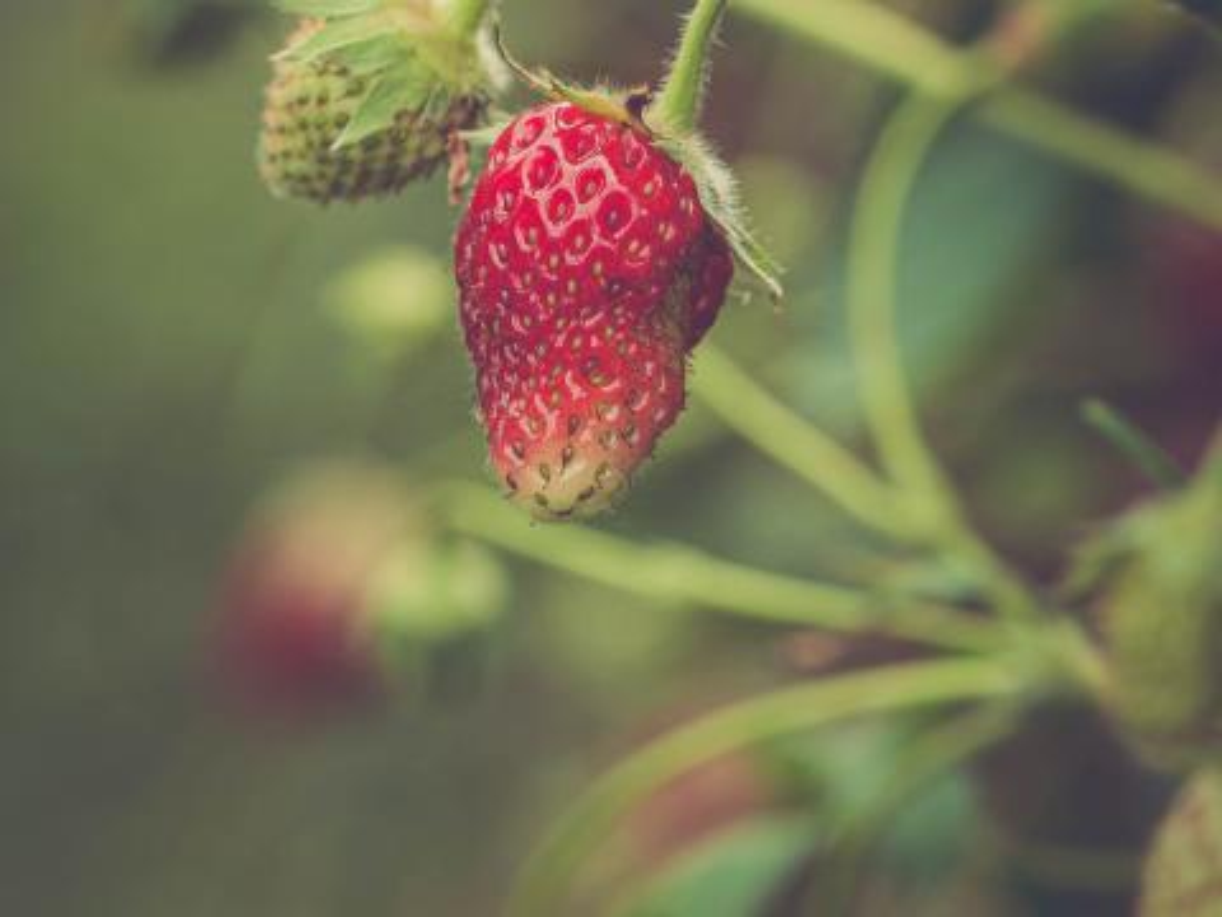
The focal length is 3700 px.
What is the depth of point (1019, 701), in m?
0.335
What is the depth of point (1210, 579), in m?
0.301
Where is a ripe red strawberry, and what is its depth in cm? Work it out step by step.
Pixel: (584, 301)
Edge pixels: (568, 515), (589, 113)
Size in the image = √((589 - 568)² + (515 - 113)²) = 403 px
Physical size ≈ 2.9 cm
Distance from the camera = focal length · physical size / size in the image = 3700 · 2.9 / 403 = 26.6 cm
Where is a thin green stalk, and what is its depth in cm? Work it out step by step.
Pixel: (709, 576)
Edge pixels: (444, 515), (999, 643)
Size in the image = √((999 - 444)² + (643 - 515)²) = 570 px
Physical size ≈ 5.8 cm
Distance from the camera = focal length · physical size / size in the image = 3700 · 5.8 / 570 = 37.6 cm
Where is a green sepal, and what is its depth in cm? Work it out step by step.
Pixel: (724, 207)
Edge pixels: (681, 138), (780, 299)
Size in the image = √((780 - 681)² + (299 - 138)²) = 189 px
Physical size ≈ 1.4 cm
Distance from the camera = focal length · physical size / size in the image = 3700 · 1.4 / 189 = 27.4 cm
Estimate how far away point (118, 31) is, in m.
0.388
